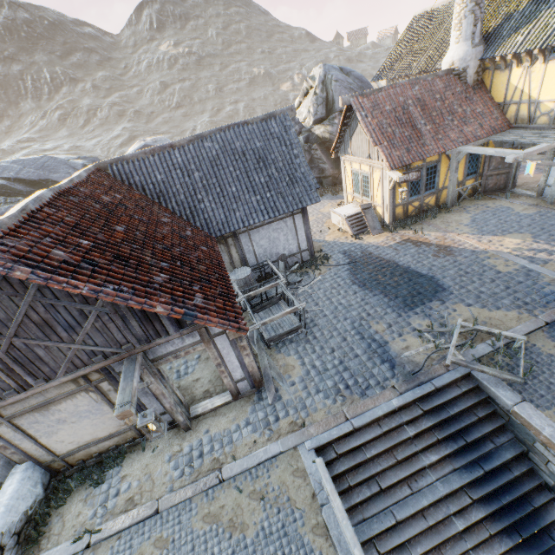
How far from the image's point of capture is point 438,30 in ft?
51.7

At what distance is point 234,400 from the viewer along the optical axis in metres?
7.68

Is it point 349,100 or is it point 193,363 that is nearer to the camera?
point 193,363

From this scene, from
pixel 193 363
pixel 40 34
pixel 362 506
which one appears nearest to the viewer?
pixel 362 506

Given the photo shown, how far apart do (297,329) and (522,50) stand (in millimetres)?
14142

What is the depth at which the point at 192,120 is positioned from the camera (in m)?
54.7

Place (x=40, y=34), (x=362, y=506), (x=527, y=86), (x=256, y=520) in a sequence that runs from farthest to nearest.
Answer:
(x=40, y=34), (x=527, y=86), (x=362, y=506), (x=256, y=520)

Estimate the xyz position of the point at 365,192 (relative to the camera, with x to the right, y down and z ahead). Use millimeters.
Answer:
(4602, -4420, 14508)

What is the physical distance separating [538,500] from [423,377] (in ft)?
10.4

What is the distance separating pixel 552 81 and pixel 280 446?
650 inches

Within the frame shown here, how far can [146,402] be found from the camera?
681cm

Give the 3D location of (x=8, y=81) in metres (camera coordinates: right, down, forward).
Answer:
(-61.68, -44.79, 63.56)

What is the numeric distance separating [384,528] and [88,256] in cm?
789

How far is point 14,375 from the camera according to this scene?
514cm

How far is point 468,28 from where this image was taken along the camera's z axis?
40.1 feet

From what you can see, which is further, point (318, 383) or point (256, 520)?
point (318, 383)

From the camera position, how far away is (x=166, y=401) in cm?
657

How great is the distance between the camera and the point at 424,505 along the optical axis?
5.89 meters

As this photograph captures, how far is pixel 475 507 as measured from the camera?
596 cm

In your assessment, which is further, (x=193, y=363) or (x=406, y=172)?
(x=406, y=172)

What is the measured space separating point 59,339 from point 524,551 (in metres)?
10.1

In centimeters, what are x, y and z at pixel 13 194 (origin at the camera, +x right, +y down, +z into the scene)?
(-1796, -563, 1888)

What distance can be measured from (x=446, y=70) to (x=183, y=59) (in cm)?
8343
